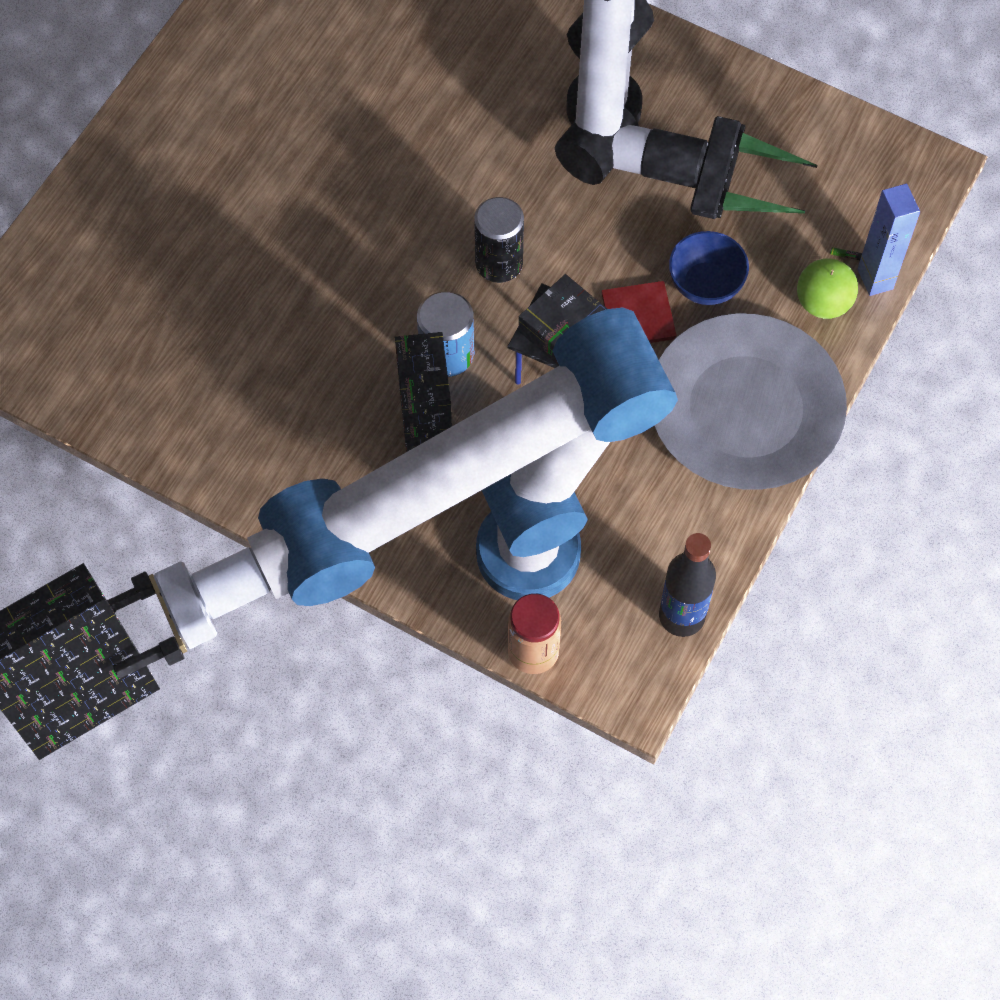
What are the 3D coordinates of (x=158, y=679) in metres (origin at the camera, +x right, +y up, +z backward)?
(-0.551, -0.289, -3.324)

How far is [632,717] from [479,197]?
2.587 ft

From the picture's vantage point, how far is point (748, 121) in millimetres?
2948

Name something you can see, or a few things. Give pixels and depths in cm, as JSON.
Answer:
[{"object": "jar", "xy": [534, 633], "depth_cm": 249.4}, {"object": "box", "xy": [888, 239], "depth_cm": 269.5}]

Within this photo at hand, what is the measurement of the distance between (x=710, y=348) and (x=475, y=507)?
392mm

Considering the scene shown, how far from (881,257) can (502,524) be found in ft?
2.194

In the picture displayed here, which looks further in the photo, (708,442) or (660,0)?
(660,0)

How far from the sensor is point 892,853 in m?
3.208

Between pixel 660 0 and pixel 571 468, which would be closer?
pixel 571 468

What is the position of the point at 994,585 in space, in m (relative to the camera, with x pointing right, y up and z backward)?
(0.814, -0.141, -3.392)

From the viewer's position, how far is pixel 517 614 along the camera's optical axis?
250.4cm

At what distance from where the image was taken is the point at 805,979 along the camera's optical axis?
312.9 cm

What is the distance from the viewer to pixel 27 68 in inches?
149.99

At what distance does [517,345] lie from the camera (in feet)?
8.771

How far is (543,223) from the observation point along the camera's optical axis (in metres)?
2.878

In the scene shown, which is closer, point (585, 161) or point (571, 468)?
point (571, 468)

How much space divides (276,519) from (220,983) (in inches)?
41.31

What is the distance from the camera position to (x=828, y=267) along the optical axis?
276.4cm
